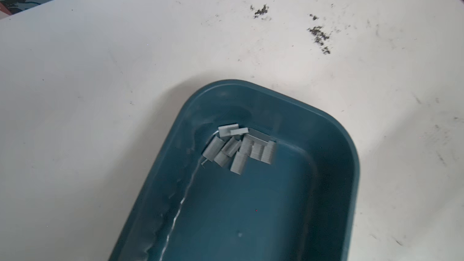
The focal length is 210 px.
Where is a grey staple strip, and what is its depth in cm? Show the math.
Pixel: (215, 144)
Opposite edges: (206, 158), (220, 139)
Apparent size = √((220 − 206)² + (158 − 139)²) = 24 px
Real size ≈ 2.6 cm
Distance from the camera = focal length × real size / apparent size = 210 × 2.6 / 24 = 22.8 cm
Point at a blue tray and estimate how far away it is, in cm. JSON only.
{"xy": [260, 226], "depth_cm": 22.1}
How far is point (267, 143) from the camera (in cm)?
24.2
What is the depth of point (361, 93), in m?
0.284
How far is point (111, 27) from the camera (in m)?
0.262
